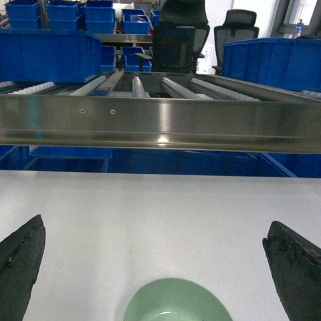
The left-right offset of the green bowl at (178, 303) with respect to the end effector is 0.045 meters to the right.
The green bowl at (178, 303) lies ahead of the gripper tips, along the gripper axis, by 0.129 meters.
